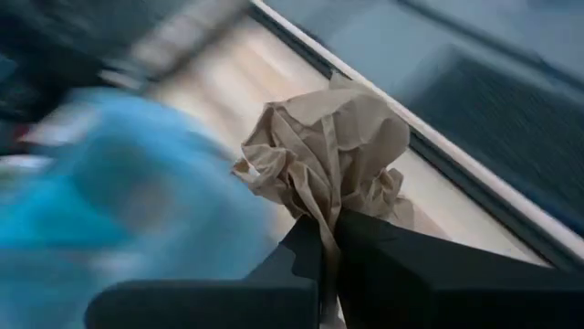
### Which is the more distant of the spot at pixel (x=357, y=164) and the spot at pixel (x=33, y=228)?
The spot at pixel (x=33, y=228).

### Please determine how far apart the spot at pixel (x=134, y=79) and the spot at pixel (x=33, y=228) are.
49.0 cm

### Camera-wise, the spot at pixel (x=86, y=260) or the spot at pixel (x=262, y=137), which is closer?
Going with the spot at pixel (x=262, y=137).

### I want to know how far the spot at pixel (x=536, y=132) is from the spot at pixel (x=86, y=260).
Approximately 83.4 cm.

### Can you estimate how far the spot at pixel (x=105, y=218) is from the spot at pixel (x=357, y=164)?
It's about 33.2 cm.

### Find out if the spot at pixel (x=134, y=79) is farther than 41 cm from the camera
yes

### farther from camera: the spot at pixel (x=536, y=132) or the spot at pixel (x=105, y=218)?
The farther one is the spot at pixel (x=536, y=132).

